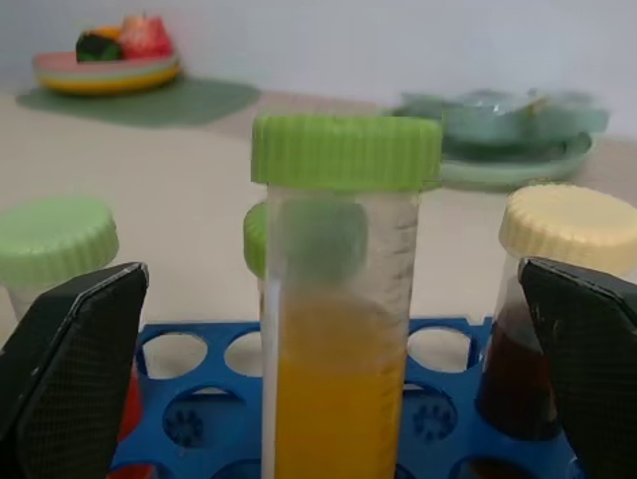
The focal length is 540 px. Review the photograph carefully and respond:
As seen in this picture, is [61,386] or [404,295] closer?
[61,386]

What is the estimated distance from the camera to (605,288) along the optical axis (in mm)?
79

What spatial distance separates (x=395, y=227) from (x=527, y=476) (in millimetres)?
112

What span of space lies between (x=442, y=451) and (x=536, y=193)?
0.08 metres

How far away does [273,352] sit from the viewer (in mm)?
101

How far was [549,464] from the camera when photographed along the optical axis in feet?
0.53

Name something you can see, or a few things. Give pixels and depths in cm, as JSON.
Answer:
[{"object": "green-capped yellow tube", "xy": [336, 353], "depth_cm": 9.6}, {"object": "pale yellow cap", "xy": [576, 228], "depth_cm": 13.6}]

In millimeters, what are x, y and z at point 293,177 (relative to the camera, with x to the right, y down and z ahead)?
(-4, -10, 89)

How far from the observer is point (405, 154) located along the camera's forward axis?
0.285 feet

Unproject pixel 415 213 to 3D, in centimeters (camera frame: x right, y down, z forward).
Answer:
(1.7, -0.5, 9.5)

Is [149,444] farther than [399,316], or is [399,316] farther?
[149,444]

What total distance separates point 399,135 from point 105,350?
0.06m

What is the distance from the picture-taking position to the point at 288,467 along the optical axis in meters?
0.10

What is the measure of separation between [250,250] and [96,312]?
0.07 metres

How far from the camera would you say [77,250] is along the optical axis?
13.0 centimetres

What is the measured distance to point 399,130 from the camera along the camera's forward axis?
0.09 meters

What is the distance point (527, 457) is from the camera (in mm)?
164

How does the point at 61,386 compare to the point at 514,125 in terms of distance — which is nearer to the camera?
the point at 61,386
